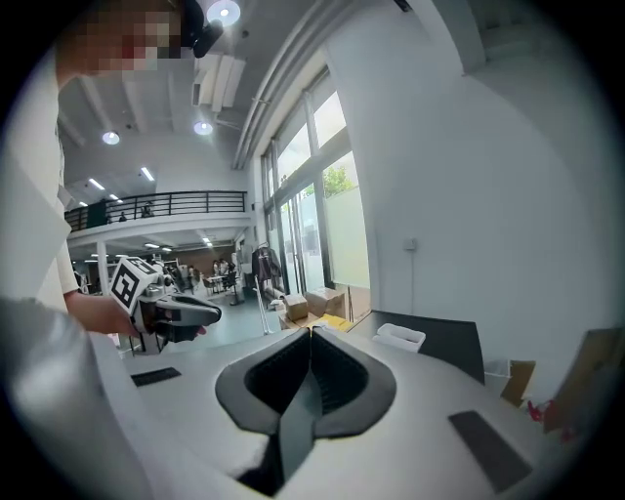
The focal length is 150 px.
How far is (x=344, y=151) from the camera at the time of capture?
5.779ft

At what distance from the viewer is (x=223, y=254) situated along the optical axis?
5.452 metres

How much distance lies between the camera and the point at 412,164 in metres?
0.869

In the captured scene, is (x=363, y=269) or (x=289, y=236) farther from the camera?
(x=289, y=236)

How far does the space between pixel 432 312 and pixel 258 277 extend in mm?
3296

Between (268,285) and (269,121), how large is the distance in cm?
457.0

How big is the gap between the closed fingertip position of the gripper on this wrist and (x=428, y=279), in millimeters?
1139

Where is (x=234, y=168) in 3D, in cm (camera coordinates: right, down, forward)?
(-294.2, -319.4, 486.0)

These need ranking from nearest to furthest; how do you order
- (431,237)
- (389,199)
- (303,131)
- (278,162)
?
(431,237), (389,199), (303,131), (278,162)

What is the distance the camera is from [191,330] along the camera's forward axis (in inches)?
7.90

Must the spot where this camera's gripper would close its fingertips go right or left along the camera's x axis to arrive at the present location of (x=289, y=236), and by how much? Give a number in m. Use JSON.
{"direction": "left", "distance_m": 0.484}

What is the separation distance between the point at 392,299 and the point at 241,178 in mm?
6073

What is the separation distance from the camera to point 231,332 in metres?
2.186

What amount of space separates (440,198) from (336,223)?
1380 mm

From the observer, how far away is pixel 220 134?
3.903 metres

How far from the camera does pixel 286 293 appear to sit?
3530mm

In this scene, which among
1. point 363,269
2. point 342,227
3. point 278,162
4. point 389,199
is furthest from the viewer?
point 278,162

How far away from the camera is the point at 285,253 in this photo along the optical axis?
11.440 ft

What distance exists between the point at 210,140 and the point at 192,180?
1733 mm

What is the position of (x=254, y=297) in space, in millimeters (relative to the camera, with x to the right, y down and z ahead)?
(-1722, 1384, 4183)

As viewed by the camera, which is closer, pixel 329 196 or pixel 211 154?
pixel 329 196

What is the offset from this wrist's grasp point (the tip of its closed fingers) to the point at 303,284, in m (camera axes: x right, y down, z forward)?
(-0.160, 0.614, 2.809)

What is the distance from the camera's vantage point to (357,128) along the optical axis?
3.873 ft

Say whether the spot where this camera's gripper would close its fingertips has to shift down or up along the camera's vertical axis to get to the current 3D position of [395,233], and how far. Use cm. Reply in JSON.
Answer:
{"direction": "up", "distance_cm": 19.2}

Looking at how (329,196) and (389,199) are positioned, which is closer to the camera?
(389,199)

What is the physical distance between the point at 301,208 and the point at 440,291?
2557 millimetres

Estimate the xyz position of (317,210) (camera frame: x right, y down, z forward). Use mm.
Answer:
(101, -657, 2305)
